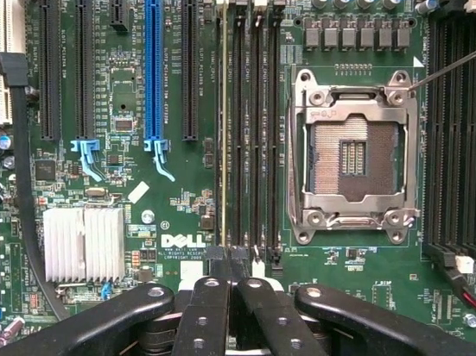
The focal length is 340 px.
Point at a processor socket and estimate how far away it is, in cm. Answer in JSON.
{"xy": [353, 158], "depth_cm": 20.1}
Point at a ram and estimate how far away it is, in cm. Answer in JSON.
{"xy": [224, 115], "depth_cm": 17.1}
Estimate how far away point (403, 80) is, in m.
0.202
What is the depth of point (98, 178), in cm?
18.9
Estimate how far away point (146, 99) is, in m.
0.194
